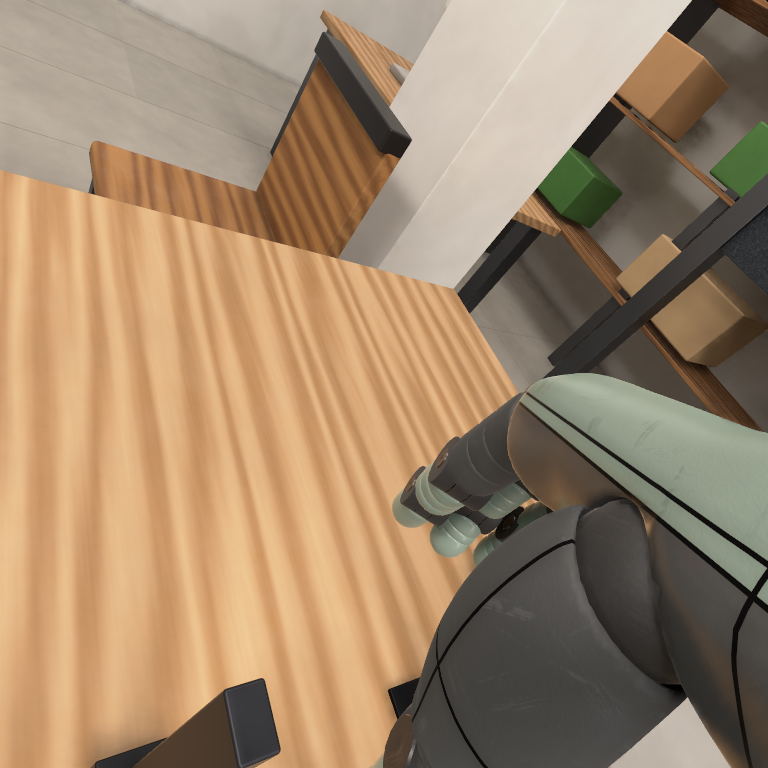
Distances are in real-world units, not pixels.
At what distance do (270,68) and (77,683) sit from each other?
426.9 centimetres

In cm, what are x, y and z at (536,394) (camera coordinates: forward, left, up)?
(14.1, -4.0, -0.3)

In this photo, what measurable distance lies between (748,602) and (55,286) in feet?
2.39

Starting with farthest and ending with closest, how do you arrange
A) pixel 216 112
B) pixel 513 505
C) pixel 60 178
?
pixel 216 112, pixel 60 178, pixel 513 505

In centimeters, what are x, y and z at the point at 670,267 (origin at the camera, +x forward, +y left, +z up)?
(232.6, -123.3, 50.1)

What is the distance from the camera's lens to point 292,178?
138.1 cm

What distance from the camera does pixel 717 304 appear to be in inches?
100.31

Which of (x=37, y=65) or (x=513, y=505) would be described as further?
(x=37, y=65)

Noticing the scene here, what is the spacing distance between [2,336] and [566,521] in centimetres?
63.4

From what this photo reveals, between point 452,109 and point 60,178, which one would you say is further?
point 60,178

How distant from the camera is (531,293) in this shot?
3859 mm

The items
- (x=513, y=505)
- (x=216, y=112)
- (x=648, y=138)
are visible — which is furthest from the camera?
(x=648, y=138)

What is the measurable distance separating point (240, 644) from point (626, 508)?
0.48 meters

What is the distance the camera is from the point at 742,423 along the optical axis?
102.21 inches

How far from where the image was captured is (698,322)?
8.551ft

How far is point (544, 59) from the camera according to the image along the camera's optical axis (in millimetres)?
1142

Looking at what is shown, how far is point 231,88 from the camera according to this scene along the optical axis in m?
3.29

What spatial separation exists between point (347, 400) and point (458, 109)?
84.6 centimetres

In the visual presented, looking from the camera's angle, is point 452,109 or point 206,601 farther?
point 452,109

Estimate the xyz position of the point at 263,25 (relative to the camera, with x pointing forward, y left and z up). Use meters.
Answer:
(3.613, 0.805, 2.396)

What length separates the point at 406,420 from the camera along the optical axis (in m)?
0.84

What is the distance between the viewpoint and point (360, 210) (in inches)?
46.34

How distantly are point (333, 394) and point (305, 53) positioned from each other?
12.810ft
